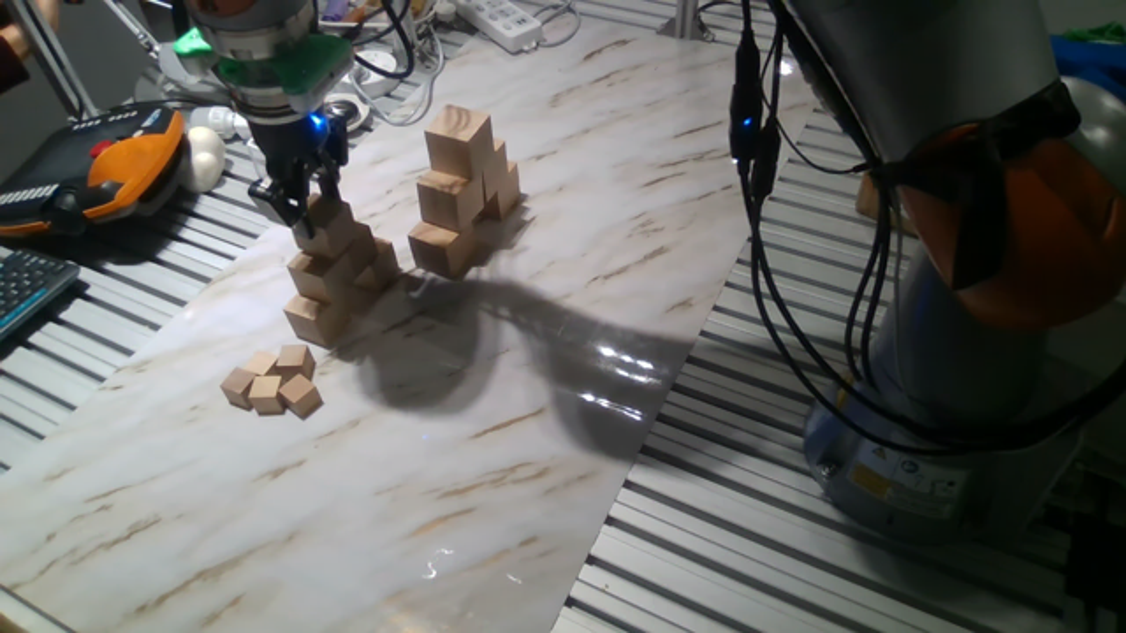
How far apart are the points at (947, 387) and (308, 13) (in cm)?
62.1
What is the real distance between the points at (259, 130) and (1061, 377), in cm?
74.5
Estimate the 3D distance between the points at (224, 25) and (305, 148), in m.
0.152
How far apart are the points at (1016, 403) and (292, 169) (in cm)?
69.5
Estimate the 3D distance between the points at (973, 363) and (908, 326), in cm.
5.7
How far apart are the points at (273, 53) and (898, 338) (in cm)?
58.7
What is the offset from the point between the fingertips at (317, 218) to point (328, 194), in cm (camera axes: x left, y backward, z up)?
-1.1, -0.4, 2.8
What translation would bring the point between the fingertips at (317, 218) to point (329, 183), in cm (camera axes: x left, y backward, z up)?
-1.8, 1.3, 3.8
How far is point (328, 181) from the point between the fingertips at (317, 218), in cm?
4.5
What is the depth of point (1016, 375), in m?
0.648
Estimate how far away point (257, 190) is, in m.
0.800
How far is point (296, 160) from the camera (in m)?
0.820
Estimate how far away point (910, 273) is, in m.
0.688
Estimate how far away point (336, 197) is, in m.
0.917
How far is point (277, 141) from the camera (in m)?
0.778
